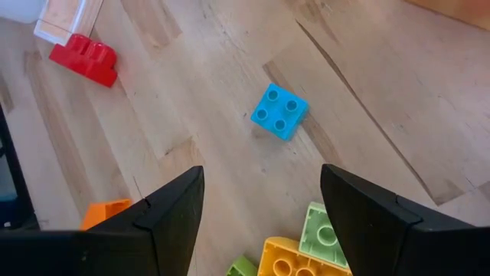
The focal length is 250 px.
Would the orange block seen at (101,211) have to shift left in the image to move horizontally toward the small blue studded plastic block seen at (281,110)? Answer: no
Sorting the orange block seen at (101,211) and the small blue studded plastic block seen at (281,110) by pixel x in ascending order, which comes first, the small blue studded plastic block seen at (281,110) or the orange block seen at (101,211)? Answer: the orange block
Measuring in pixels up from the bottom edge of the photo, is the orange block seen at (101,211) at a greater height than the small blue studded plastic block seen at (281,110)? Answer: no
